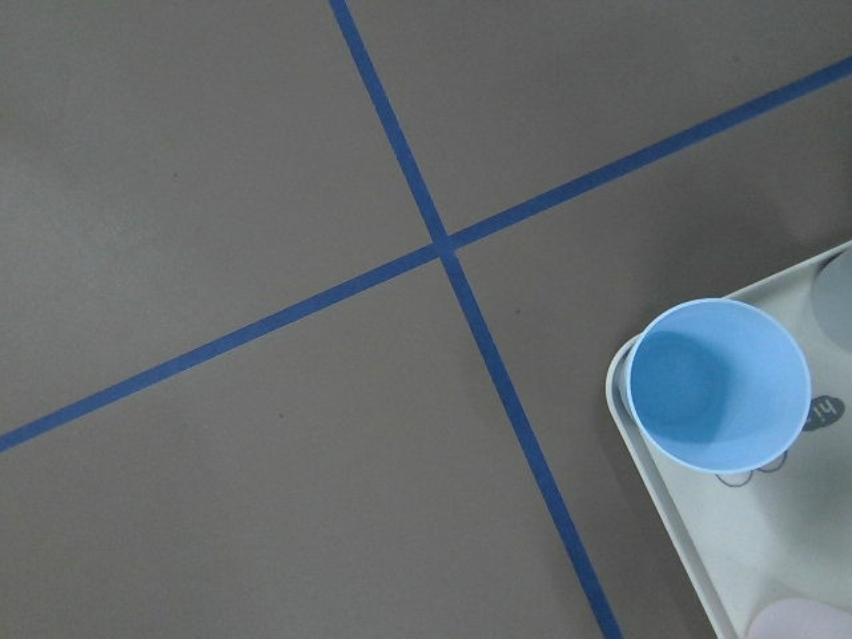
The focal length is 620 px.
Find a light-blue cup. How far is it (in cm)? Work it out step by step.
Pixel: (716, 385)
Edges: (650, 326), (788, 447)
Size in pixels = √((788 − 650)² + (447 − 326)²) = 184 px
Real size ≈ 9.5 cm
Distance = focal length × real size / size in pixels = 620 × 9.5 / 184 = 32.0 cm
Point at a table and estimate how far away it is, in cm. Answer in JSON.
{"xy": [265, 200], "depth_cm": 40.0}
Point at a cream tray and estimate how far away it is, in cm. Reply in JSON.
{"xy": [731, 549], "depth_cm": 33.9}
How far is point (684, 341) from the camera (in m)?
0.344
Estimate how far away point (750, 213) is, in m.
0.360
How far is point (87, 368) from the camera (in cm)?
40.5
